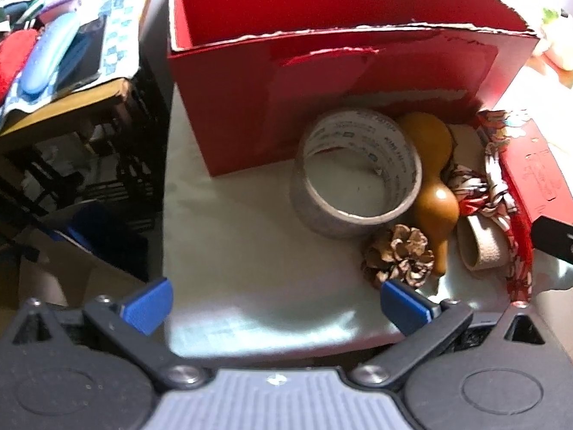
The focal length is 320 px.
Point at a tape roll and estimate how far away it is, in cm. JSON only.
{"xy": [369, 133], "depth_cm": 22.8}
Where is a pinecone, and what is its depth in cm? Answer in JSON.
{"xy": [397, 253], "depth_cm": 19.8}
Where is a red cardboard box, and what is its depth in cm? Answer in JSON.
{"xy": [283, 24], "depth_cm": 33.7}
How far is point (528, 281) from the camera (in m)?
0.19
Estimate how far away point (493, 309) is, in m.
0.21
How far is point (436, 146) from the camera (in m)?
0.22
